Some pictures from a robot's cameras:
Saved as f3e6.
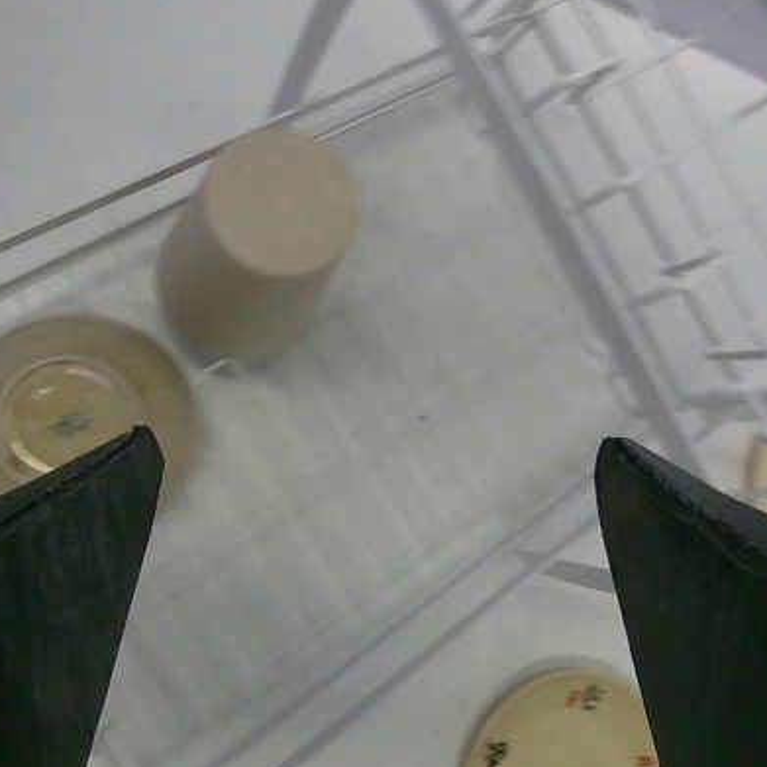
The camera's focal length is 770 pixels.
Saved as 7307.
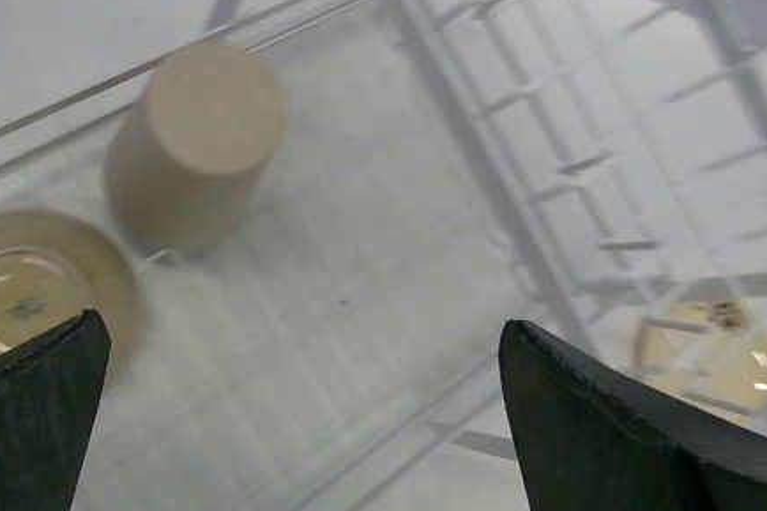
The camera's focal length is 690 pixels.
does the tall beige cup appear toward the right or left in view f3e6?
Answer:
left
